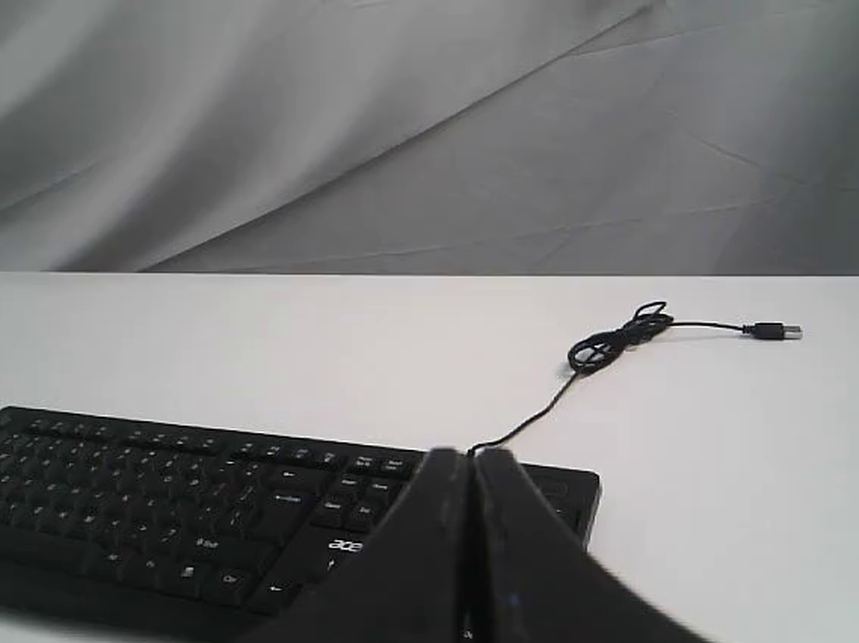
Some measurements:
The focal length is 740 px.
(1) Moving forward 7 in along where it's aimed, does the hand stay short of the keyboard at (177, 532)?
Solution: yes
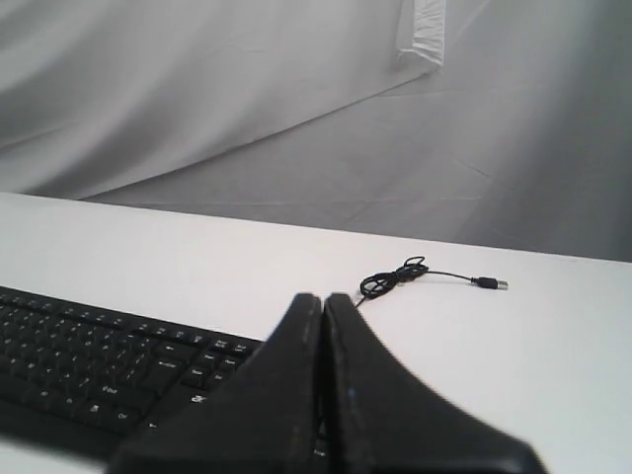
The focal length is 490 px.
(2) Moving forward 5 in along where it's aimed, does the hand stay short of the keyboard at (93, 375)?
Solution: yes
